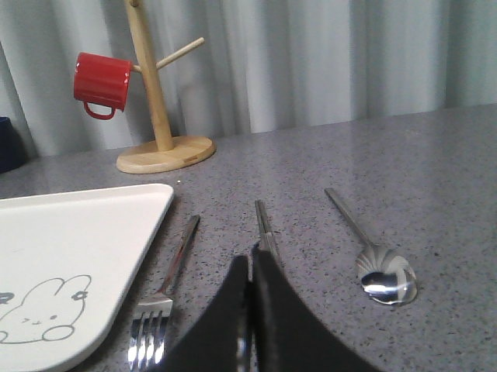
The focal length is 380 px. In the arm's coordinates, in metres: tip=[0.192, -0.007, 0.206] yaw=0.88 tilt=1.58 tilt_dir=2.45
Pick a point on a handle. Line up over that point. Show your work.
Handle: at (192, 225)
Where the gripper would land: below the picture
Error right in the picture ~ -0.072 m
Error up in the picture ~ 0.231 m
Picture right, in the arm's axes = (cos(yaw), sin(yaw)) = (cos(0.88), sin(0.88)) = (0.637, 0.771)
Picture up, in the arm's axes = (-sin(yaw), cos(yaw)) = (-0.771, 0.637)
Move = error right * picture right + error up * picture up = -0.072 * (0.637, 0.771) + 0.231 * (-0.771, 0.637) = (-0.224, 0.092) m
New position = tip + move = (0.192, -0.007) + (-0.224, 0.092) = (-0.032, 0.085) m
Length of the move = sqrt((-0.224)**2 + 0.092**2) = 0.242 m
Lined up already (within 0.02 m)? 0.242 >= 0.02, so no
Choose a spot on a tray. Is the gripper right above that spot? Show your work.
Tray: at (74, 247)
Where the gripper would land: below the picture
Error right in the picture ~ -0.178 m
Error up in the picture ~ 0.210 m
Picture right, in the arm's axes = (cos(yaw), sin(yaw)) = (cos(0.88), sin(0.88)) = (0.637, 0.771)
Picture up, in the arm's axes = (-sin(yaw), cos(yaw)) = (-0.771, 0.637)
Move = error right * picture right + error up * picture up = -0.178 * (0.637, 0.771) + 0.210 * (-0.771, 0.637) = (-0.275, -0.003) m
New position = tip + move = (0.192, -0.007) + (-0.275, -0.003) = (-0.083, -0.010) m
Length of the move = sqrt((-0.275)**2 + (-0.003)**2) = 0.275 m
Lined up (within 0.02 m)? 0.275 >= 0.02, so no
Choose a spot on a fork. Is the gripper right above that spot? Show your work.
Fork: at (152, 311)
Where the gripper would land: below the picture
Error right in the picture ~ -0.076 m
Error up in the picture ~ 0.100 m
Picture right, in the arm's axes = (cos(yaw), sin(yaw)) = (cos(0.88), sin(0.88)) = (0.637, 0.771)
Picture up, in the arm's axes = (-sin(yaw), cos(yaw)) = (-0.771, 0.637)
Move = error right * picture right + error up * picture up = -0.076 * (0.637, 0.771) + 0.100 * (-0.771, 0.637) = (-0.126, 0.005) m
New position = tip + move = (0.192, -0.007) + (-0.126, 0.005) = (0.066, -0.002) m
Length of the move = sqrt((-0.126)**2 + 0.005**2) = 0.126 m
Lined up (within 0.02 m)? 0.126 >= 0.02, so no
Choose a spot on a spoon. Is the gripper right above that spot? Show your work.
Spoon: at (385, 274)
Where the gripper would land: below the picture
Error right in the picture ~ 0.077 m
Error up in the picture ~ 0.122 m
Picture right, in the arm's axes = (cos(yaw), sin(yaw)) = (cos(0.88), sin(0.88)) = (0.637, 0.771)
Picture up, in the arm's axes = (-sin(yaw), cos(yaw)) = (-0.771, 0.637)
Move = error right * picture right + error up * picture up = 0.077 * (0.637, 0.771) + 0.122 * (-0.771, 0.637) = (-0.045, 0.137) m
New position = tip + move = (0.192, -0.007) + (-0.045, 0.137) = (0.147, 0.130) m
Length of the move = sqrt((-0.045)**2 + 0.137**2) = 0.144 m
Lined up (within 0.02 m)? 0.144 >= 0.02, so no
